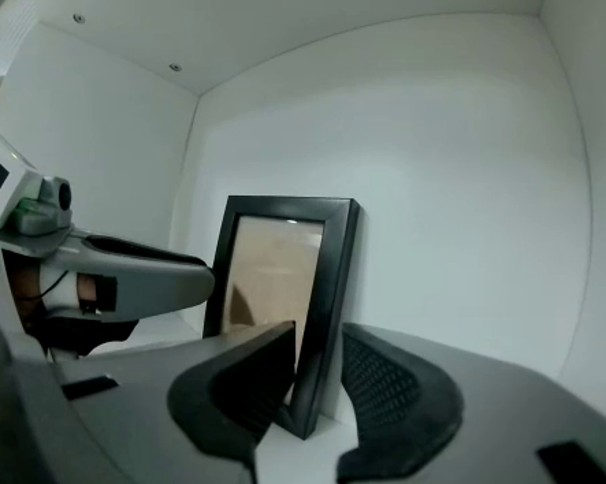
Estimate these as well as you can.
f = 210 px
What is the depth value of pixel (286, 261) in inches? Leave out the unit. 5.3
Does pixel (379, 74) fall at a range of less than 9 in from the camera? Write 1 for yes and 0 for no. 1
For my depth test, please say which of pixel (142, 193) and pixel (501, 205) is the farther object. pixel (142, 193)
how far away is pixel (495, 265) from the camera in this shot
Give it in inches. Leave out the unit. 3.1
Determine whether pixel (442, 219) is located at a distance greater than 2 in from the camera. Write 1 for yes and 0 for no. 1
I need the actual distance from pixel (502, 250) to pixel (442, 219), not the on-screen one. Give it in inches. Leave out the unit. 1.4
